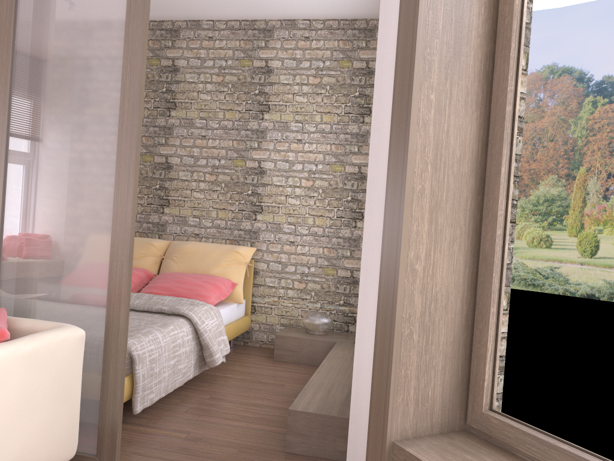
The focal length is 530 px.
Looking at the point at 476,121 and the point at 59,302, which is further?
the point at 59,302

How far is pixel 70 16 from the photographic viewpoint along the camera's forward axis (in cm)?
253

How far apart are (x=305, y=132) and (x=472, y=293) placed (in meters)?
3.35

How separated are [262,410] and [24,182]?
6.64ft

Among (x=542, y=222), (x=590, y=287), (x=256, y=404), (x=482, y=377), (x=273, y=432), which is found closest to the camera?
(x=590, y=287)

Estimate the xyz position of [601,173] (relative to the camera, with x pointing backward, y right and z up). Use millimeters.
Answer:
(-1706, 944, 184)

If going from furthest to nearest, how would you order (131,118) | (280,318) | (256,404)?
(280,318)
(256,404)
(131,118)

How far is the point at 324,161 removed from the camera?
515cm

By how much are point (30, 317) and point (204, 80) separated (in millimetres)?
3442

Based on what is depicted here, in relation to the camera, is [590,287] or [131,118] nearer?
[590,287]

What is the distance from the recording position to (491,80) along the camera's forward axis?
2121mm

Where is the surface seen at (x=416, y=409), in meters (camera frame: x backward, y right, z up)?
(-2.02, 0.42, -0.68)

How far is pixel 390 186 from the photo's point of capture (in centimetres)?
203

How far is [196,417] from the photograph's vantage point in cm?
333

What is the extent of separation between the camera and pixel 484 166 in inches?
83.7

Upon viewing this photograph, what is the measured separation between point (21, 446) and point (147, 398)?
1.22m

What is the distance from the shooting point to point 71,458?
7.52 feet

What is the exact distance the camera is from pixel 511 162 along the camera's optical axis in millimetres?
2018

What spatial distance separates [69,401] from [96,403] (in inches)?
11.3

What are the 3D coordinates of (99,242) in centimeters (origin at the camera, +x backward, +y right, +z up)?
(-250, -98, -5)

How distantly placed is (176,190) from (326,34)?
215 cm

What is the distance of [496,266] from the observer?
2.04 m
